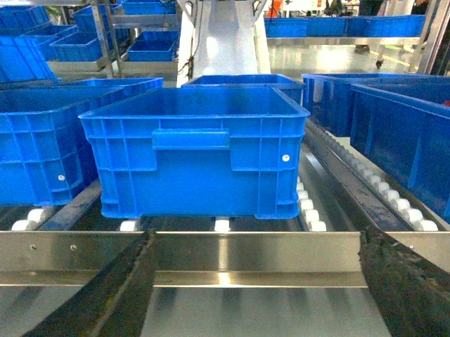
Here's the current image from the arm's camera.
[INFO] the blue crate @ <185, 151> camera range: 39.5 cm
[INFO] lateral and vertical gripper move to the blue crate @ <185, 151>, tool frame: 7.4 cm left, then 9.9 cm down
